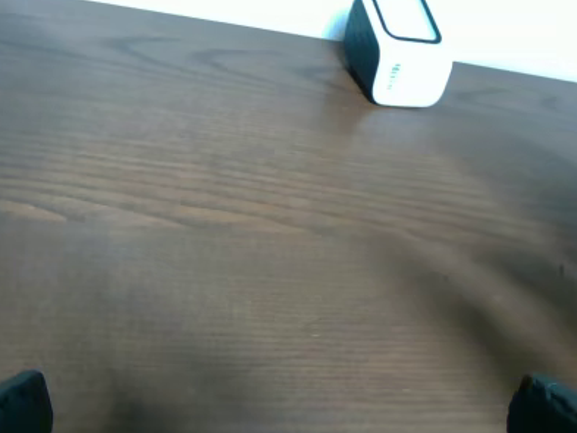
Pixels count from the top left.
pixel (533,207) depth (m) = 0.44
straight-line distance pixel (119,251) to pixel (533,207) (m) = 0.36
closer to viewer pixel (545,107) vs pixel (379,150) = pixel (379,150)
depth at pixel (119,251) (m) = 0.29
